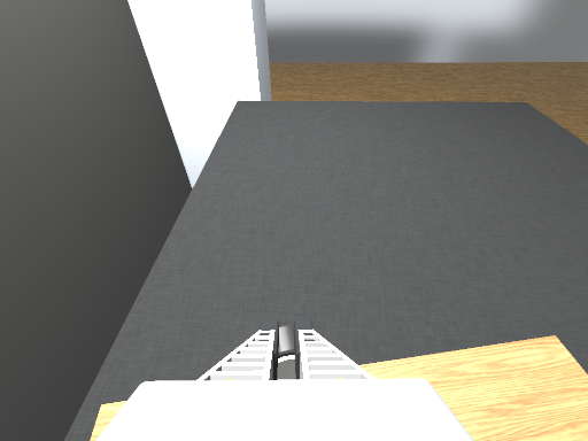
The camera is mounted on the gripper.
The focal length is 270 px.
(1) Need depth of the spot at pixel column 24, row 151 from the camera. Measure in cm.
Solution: 48.5 cm
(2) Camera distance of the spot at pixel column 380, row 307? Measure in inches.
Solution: 14.7 in
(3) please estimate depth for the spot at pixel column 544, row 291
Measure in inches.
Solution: 15.2 in
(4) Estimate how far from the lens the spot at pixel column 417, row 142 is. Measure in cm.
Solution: 69.2 cm
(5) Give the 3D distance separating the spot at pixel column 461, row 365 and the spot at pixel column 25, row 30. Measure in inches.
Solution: 33.4 in
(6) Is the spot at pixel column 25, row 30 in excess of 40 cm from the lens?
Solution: Yep
